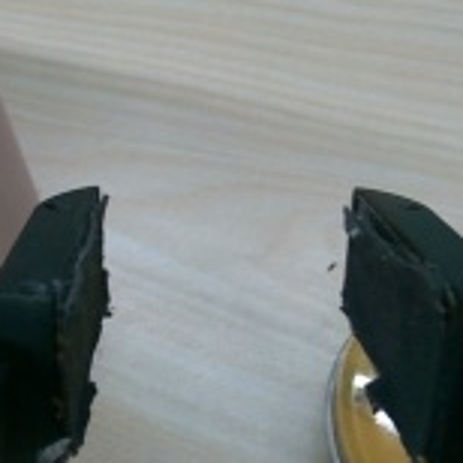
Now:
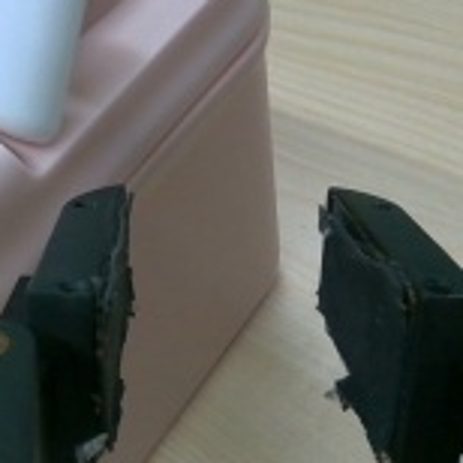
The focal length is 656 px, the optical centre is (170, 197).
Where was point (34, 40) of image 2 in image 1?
out of view
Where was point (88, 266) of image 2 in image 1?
on the gripper
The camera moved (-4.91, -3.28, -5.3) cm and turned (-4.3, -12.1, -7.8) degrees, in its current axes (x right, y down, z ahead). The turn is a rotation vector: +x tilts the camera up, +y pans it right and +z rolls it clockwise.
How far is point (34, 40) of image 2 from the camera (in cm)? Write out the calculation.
Same point in image 1: out of view, so can't triangulate
Estimated depth ≈ 11.0 cm
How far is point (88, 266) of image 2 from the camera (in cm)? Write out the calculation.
Same point in image 1: it moves with the camera, so can't triangulate
Estimated depth ≈ 7.9 cm
